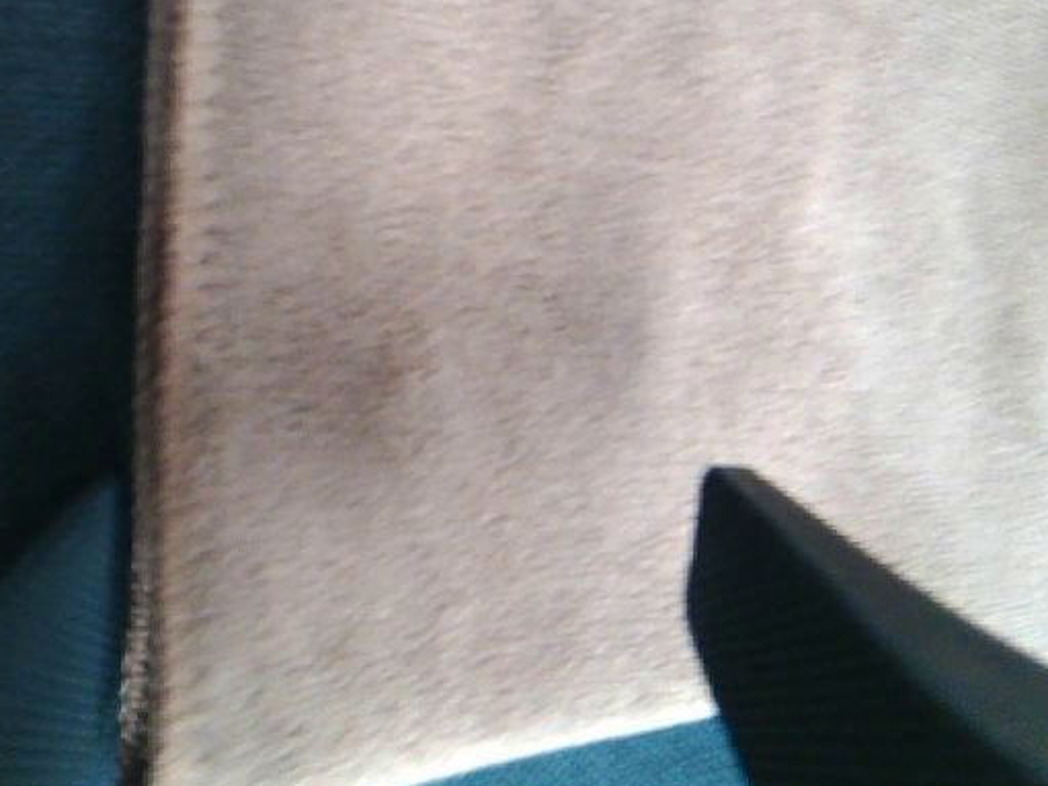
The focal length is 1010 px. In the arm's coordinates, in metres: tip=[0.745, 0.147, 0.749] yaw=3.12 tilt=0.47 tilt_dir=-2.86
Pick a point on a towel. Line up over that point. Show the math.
Towel: pixel (470, 280)
Where the gripper would land: (370, 509)
Error right in the picture ≈ 0.014 m
Error up in the picture ≈ 0.029 m
Picture right, in the arm's axes = (cos(yaw), sin(yaw)) = (cos(3.12), sin(3.12)) = (-1.000, 0.022)
Picture up, in the arm's axes = (-sin(yaw), cos(yaw)) = (-0.022, -1.000)
Move = error right * picture right + error up * picture up = 0.014 * (-1.000, 0.022) + 0.029 * (-0.022, -1.000) = (-0.015, -0.029) m
Target = tip + move = (0.745, 0.147) + (-0.015, -0.029) = (0.730, 0.118) m
Length of the move = sqrt((-0.015)^2 + (-0.029)^2) = 0.033 m
Lined up before moving (within 0.02 m)? 0.033 >= 0.02, so no
